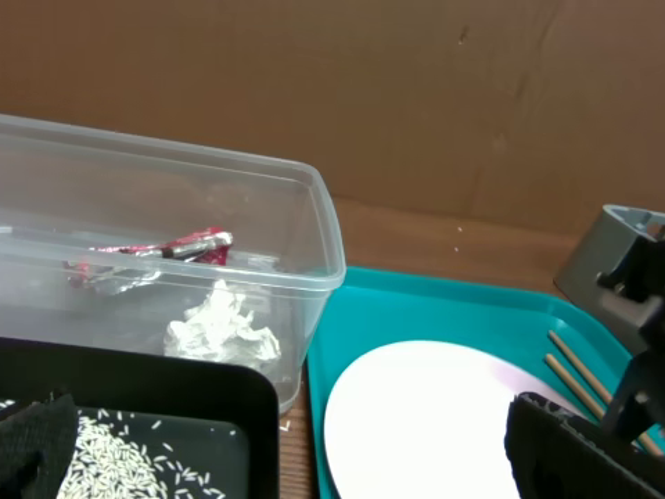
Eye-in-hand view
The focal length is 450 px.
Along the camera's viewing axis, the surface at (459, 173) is 25.2 in out.
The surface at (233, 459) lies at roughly 10.1 in from the camera.
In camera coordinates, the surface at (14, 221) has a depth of 15.1 in.
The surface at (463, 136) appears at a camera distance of 24.1 in.
